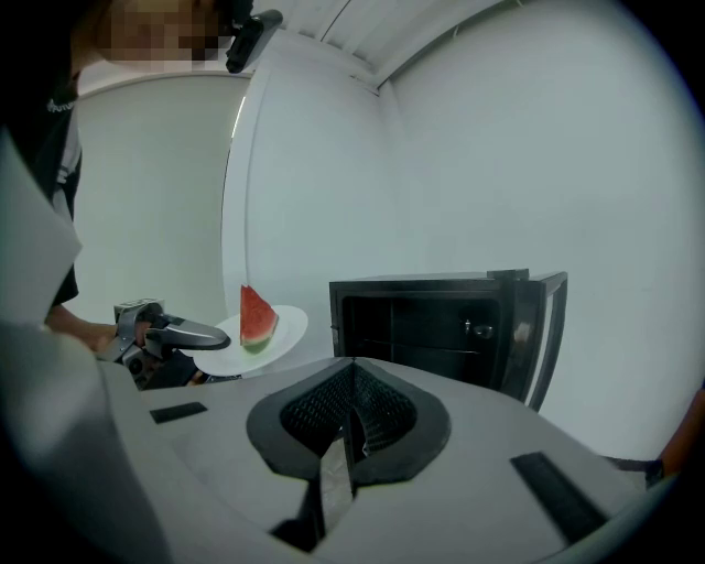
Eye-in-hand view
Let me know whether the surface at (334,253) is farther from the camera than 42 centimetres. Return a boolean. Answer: True
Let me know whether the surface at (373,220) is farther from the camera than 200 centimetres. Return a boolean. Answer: False
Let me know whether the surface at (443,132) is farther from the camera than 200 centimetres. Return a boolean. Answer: False
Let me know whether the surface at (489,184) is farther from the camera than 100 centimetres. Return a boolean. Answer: False
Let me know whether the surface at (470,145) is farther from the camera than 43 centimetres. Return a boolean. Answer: True
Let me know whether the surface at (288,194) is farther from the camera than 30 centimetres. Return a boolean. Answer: True
